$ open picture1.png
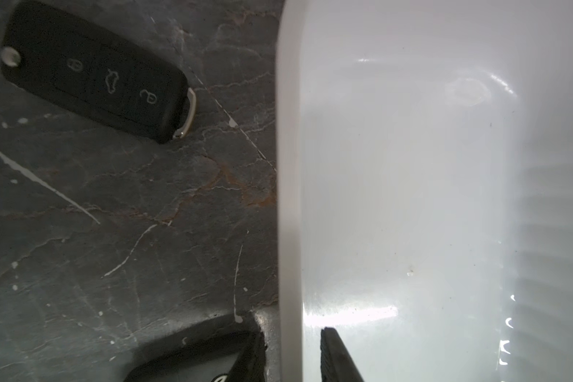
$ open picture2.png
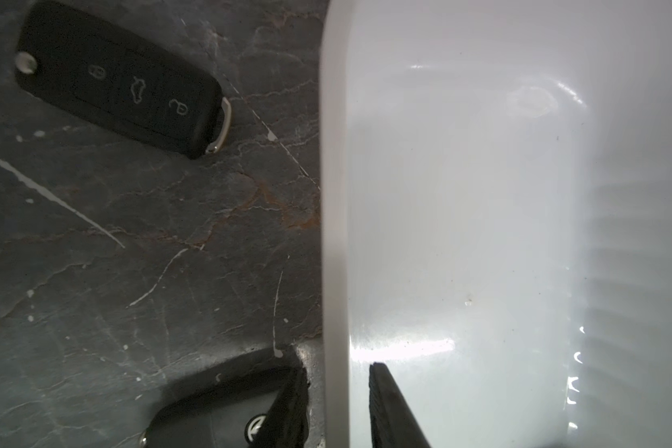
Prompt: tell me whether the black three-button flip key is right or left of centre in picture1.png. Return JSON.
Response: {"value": "left"}

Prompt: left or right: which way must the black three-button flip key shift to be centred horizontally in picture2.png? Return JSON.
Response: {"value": "right"}

